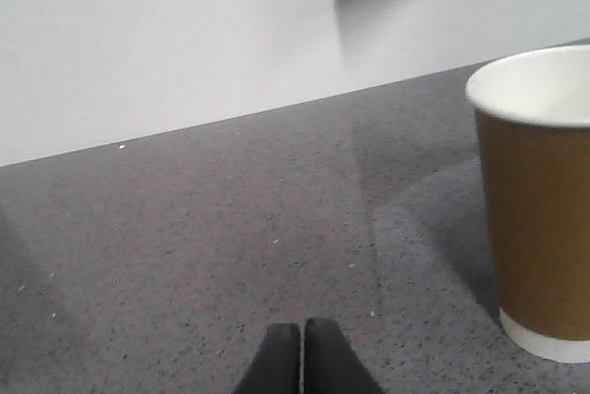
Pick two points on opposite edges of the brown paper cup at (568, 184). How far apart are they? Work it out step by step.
Real size ~ 14.5 cm
Endpoints: (568, 46), (568, 362)
Size in the image = 362 - 46 = 316 px
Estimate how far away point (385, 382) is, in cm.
26.0
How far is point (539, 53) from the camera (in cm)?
25.9
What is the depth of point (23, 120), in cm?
58.5
